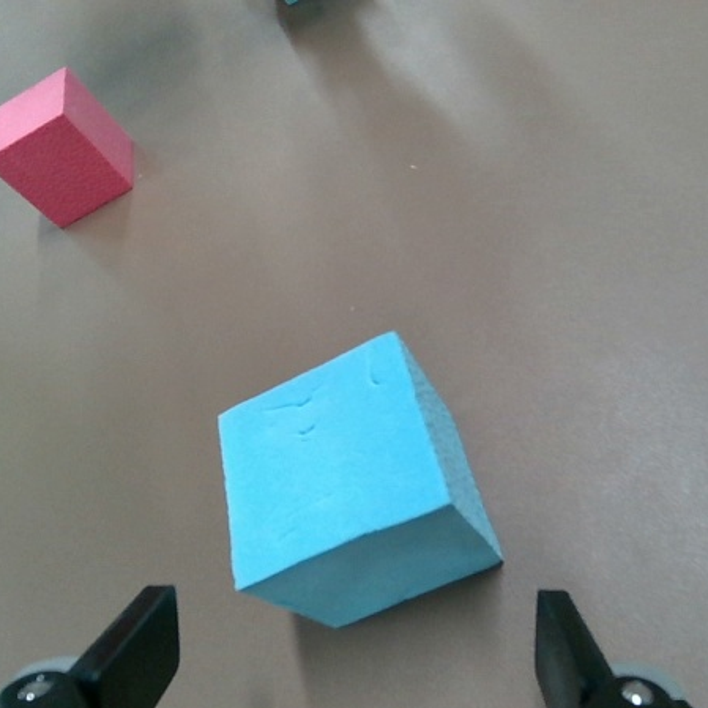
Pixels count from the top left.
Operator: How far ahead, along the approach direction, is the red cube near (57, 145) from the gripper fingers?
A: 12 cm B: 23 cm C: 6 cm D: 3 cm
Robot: B
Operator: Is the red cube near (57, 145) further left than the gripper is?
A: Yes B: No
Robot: A
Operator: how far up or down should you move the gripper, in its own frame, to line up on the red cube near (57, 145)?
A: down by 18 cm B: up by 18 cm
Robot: B
